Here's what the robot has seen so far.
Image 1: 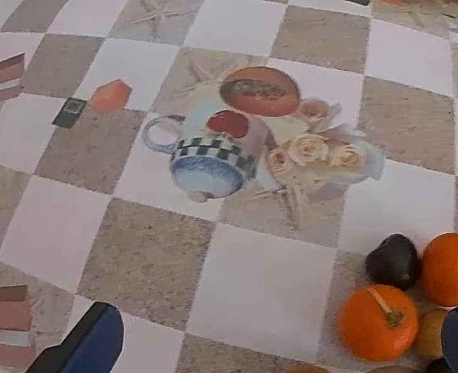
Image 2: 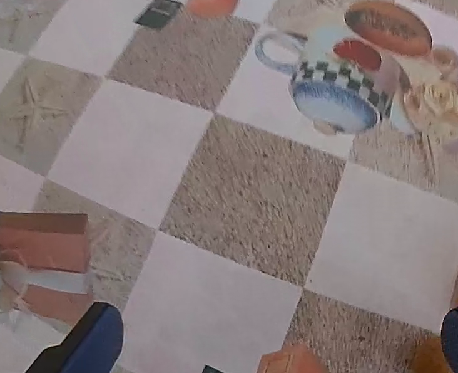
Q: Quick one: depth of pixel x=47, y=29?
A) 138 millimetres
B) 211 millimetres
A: B
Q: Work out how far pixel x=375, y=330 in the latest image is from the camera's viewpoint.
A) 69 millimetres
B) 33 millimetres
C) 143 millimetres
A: C
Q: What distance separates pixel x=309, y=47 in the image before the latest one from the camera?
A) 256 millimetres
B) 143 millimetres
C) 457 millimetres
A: A
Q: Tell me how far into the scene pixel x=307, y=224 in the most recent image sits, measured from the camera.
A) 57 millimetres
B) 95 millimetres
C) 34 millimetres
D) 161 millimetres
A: D
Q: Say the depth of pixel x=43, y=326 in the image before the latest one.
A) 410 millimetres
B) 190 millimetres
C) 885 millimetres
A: B
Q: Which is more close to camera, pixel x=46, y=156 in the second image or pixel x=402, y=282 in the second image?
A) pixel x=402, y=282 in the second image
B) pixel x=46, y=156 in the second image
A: A
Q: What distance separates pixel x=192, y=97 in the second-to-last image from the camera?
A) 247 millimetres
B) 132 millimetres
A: A
